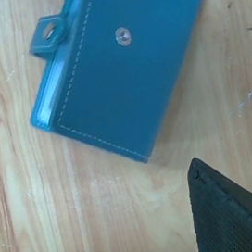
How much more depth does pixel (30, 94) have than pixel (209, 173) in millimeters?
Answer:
129 mm
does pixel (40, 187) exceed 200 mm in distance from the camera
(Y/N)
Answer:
Y
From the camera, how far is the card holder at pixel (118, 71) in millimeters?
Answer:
188 mm
